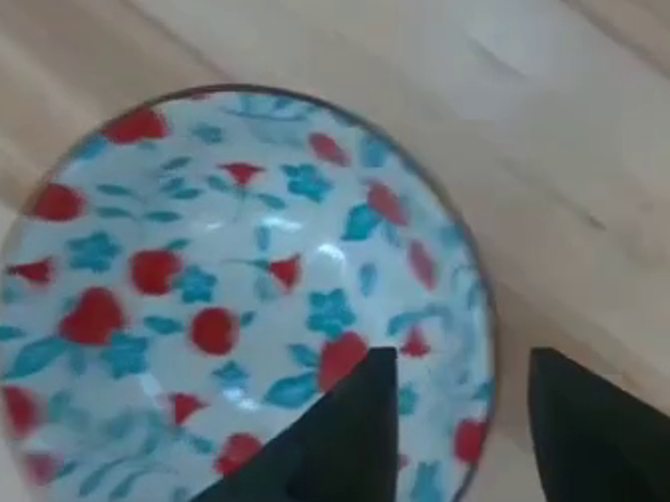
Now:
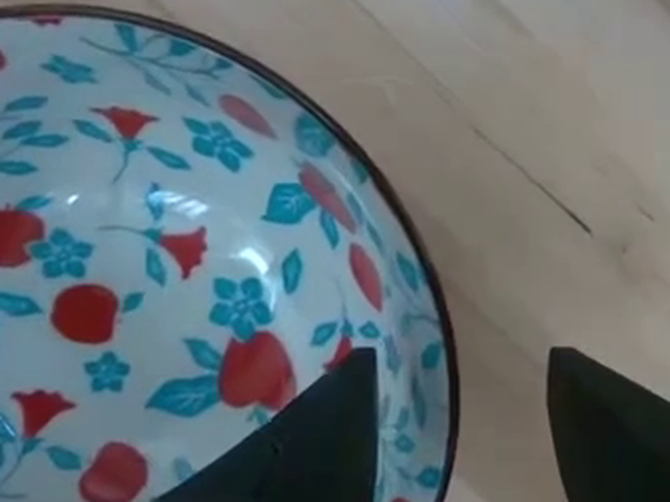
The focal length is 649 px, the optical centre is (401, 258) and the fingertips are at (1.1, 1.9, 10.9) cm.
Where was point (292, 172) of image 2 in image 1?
[363, 193]
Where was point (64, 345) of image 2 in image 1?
[199, 356]
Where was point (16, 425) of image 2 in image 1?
[167, 418]
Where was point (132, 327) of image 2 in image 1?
[247, 339]
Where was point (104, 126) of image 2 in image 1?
[226, 179]
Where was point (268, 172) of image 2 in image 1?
[344, 198]
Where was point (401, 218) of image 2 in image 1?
[453, 216]
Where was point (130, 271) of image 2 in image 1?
[244, 295]
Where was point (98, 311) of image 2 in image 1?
[222, 329]
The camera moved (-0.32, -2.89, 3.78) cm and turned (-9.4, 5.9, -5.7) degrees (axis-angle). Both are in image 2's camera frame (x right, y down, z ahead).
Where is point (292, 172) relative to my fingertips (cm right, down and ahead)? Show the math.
Match in image 1: (363, 193)
Lens distortion: small
Without the rotation = (363, 193) rotated by (9.4, -5.9, 5.7) degrees = (305, 74)
Parallax in y = 74 - 172 = -98 px
Pixels from centre = 74 - 258 = -184 px
Depth = (focal length · move down - pixels from centre · move ahead) / parallax = (649 · (-2.89) - (-184) · 3.78) / (-98) = (-1875.61 - (-695.52)) / (-98) = -1180.09 / (-98) = 12.0 cm
Right of the camera = (x - centre x) · depth / focal length = (292 - 401) · 12.0 / 649 = -2.0 cm
Down from the camera = (y - centre y) · depth / focal length = (172 - 258) · 12.0 / 649 = -1.6 cm
Offset = (right, down, depth) - fingertips = (-2.0, -1.6, 12.0) - (1.1, 1.9, 10.9) = (-3.1, -3.5, 1.1) cm
Is that point where the fingertips would close? no
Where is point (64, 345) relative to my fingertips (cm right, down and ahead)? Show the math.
Match in image 1: (199, 356)
Lens distortion: small
Without the rotation = (199, 356) rotated by (9.4, -5.9, 5.7) degrees = (121, 226)
Parallax in y = 226 - 345 = -119 px
Pixels from centre = 226 - 258 = -32 px
Depth = (focal length · move down - pixels from centre · move ahead) / parallax = (649 · (-2.89) - (-32) · 3.78) / (-119) = (-1875.61 - (-120.96)) / (-119) = -1754.65 / (-119) = 14.7 cm
Right of the camera = (x - centre x) · depth / focal length = (64 - 401) · 14.7 / 649 = -7.6 cm
Down from the camera = (y - centre y) · depth / focal length = (345 - 258) · 14.7 / 649 = 2.0 cm
Offset = (right, down, depth) - fingertips = (-7.6, 2.0, 14.7) - (1.1, 1.9, 10.9) = (-8.7, 0.1, 3.8) cm
Is that point where the fingertips would close? no
